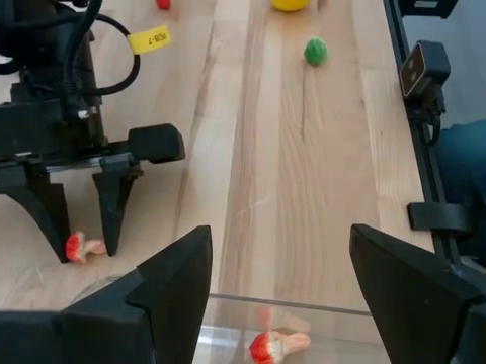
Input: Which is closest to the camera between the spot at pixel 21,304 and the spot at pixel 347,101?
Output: spot at pixel 21,304
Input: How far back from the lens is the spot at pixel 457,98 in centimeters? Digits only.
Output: 135.9
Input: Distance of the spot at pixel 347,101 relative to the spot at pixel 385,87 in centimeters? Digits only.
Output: 5.3
